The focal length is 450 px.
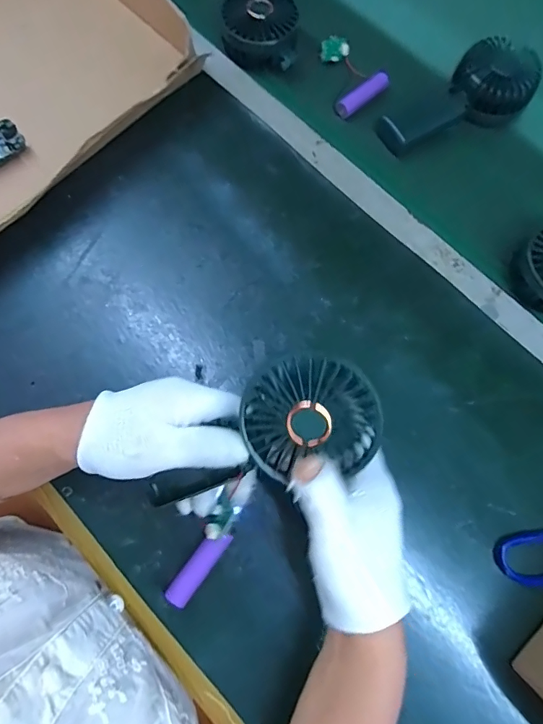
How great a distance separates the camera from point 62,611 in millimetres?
266

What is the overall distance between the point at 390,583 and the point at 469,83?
1.596 ft

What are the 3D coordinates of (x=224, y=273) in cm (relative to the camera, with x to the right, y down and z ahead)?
(-4.6, -8.7, 43.3)

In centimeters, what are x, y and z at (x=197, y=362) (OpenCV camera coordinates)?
(-6.9, -0.1, 41.0)

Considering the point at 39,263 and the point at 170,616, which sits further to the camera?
the point at 39,263

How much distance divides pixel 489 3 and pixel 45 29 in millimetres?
586

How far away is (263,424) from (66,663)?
0.174 m

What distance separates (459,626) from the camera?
14.48 inches

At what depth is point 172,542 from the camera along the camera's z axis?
375 millimetres

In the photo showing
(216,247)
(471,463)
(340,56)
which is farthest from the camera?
(340,56)

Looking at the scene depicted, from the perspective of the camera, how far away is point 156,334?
0.414m

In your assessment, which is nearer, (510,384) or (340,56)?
(510,384)

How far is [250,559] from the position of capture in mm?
372

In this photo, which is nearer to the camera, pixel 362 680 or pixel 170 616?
pixel 362 680

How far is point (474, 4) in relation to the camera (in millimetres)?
589

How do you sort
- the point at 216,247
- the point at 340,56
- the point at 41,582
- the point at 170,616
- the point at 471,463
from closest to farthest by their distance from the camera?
the point at 41,582 < the point at 170,616 < the point at 471,463 < the point at 216,247 < the point at 340,56

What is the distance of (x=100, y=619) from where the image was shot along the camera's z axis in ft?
0.898

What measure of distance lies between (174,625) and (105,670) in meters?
0.117

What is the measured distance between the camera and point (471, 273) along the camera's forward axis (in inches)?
17.42

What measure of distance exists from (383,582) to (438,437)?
15.8 cm

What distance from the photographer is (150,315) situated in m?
0.419

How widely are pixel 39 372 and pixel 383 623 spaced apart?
0.338 meters

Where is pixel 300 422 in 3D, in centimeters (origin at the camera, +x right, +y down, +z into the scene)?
(1.7, 3.7, 27.6)
